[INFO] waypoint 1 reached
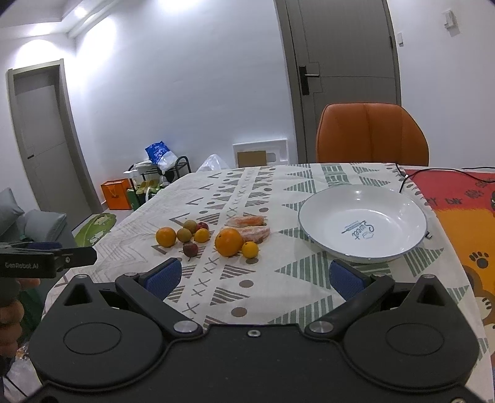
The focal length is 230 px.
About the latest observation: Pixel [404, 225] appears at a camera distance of 31 centimeters.
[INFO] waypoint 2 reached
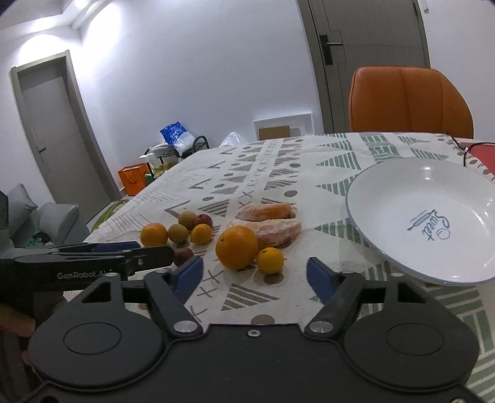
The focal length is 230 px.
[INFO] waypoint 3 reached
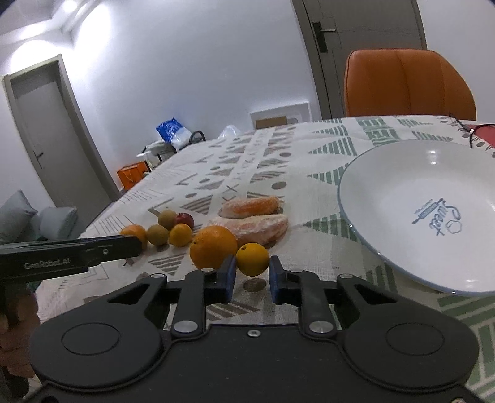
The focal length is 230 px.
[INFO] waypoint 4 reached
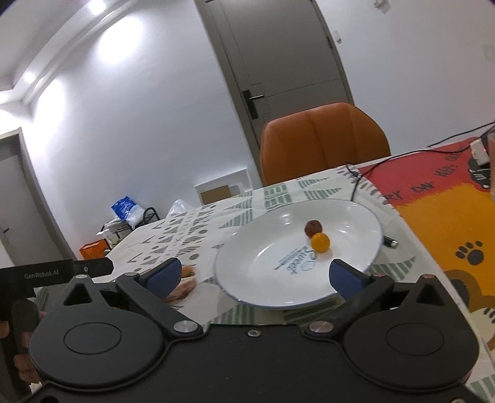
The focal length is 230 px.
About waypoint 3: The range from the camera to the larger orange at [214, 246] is 18 centimeters.
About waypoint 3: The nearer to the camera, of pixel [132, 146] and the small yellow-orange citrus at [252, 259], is the small yellow-orange citrus at [252, 259].
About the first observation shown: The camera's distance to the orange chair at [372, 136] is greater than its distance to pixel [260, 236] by 43 centimeters.
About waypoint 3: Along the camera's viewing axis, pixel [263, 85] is 153 centimeters out.
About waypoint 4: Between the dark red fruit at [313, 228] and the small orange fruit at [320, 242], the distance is 3 centimeters.
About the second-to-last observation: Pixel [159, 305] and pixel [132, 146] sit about 257 centimeters from each other.
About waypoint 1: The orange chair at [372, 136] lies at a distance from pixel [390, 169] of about 33 centimeters.
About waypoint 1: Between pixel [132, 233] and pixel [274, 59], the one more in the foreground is pixel [132, 233].
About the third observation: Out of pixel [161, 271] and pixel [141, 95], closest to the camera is pixel [161, 271].
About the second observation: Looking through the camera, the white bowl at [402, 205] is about 23 centimeters away.
